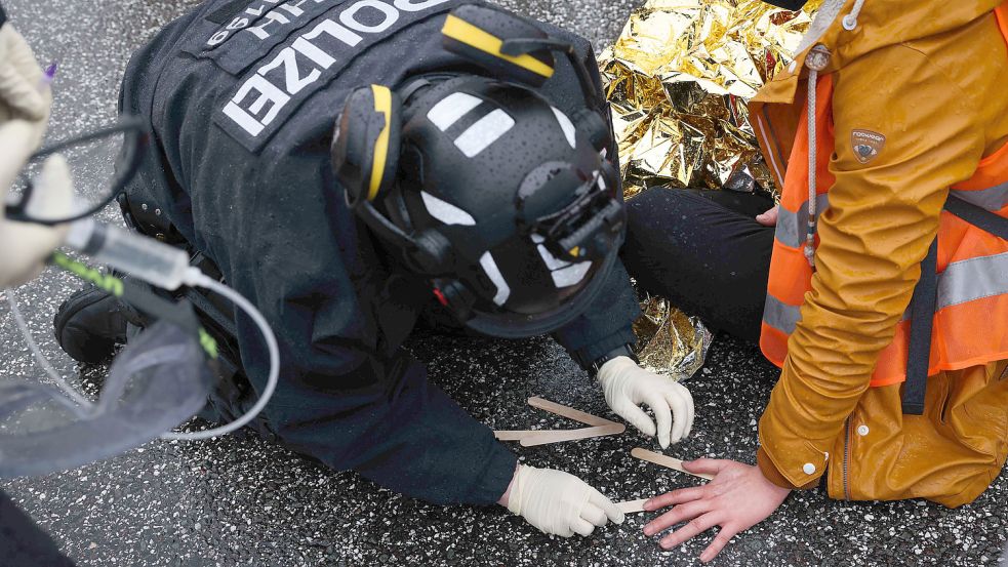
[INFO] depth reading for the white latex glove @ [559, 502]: 5 feet
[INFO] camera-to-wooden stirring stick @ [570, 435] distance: 5 feet
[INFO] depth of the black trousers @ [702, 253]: 5 feet
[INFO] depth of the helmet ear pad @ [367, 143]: 4 feet
